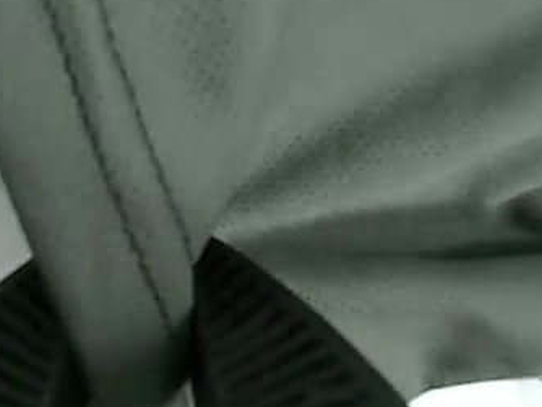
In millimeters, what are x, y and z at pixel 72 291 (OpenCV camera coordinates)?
(-28, 13, 103)

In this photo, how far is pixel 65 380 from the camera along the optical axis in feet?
0.311

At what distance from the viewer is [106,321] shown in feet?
0.348

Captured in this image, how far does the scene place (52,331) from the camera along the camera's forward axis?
0.322 ft

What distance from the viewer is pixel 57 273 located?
10.2 centimetres

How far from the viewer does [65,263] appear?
0.102 meters

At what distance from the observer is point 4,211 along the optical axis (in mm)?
143

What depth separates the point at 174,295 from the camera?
0.110 metres

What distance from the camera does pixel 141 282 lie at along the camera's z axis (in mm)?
107

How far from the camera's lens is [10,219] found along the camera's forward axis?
5.70 inches
